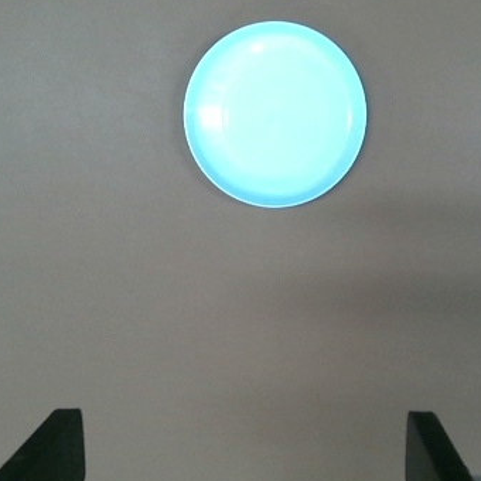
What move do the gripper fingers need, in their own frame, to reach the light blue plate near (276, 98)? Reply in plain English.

0.7 cm to the right, 16.7 cm up and 41.6 cm forward, gripper frame.

